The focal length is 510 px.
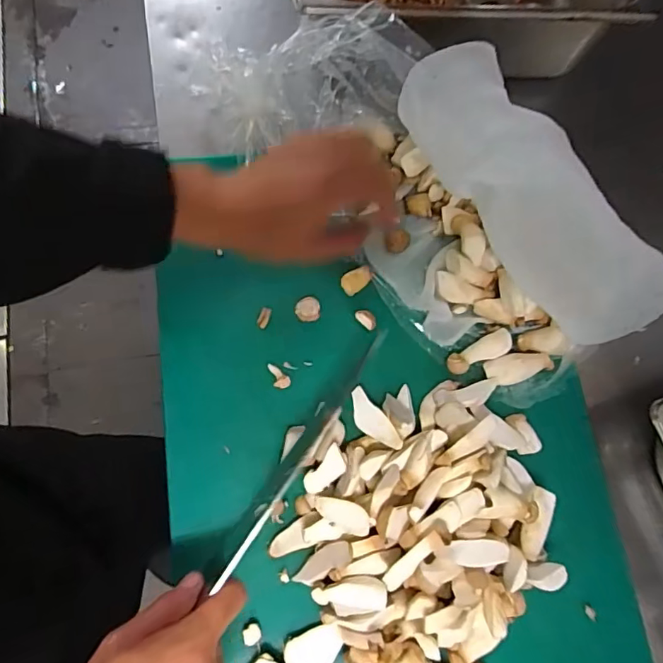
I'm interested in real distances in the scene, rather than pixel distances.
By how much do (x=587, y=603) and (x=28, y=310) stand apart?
1.306 m

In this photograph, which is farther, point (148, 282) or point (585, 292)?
point (148, 282)

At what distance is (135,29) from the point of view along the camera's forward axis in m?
1.527

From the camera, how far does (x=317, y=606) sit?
14.56 inches

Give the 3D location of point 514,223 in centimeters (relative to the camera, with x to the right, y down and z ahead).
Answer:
(12.9, -7.6, 35.6)

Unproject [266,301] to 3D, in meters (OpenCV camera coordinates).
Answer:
(-0.055, -0.025, 0.427)

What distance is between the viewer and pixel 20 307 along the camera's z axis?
125.3 cm

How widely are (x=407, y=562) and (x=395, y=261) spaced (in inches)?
9.36

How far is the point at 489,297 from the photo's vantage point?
42.7 cm

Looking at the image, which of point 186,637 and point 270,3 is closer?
point 186,637

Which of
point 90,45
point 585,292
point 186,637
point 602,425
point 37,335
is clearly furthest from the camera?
point 90,45

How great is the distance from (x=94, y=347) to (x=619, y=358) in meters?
1.187

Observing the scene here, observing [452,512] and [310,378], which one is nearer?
[452,512]

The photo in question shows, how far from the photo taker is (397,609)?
36.3cm

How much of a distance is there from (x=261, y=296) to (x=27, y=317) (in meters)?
1.079

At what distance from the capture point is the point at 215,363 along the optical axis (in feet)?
1.370

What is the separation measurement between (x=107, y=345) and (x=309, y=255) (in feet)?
3.540

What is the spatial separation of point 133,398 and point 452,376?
41.75 inches

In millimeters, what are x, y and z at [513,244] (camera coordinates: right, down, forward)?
(132, -63, 367)

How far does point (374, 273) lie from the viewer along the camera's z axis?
1.419 feet

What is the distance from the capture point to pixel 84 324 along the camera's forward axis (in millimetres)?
1275

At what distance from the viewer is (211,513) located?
1.239 ft

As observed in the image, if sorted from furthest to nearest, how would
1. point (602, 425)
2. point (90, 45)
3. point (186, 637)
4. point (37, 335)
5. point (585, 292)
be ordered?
point (90, 45) > point (37, 335) > point (602, 425) > point (585, 292) > point (186, 637)
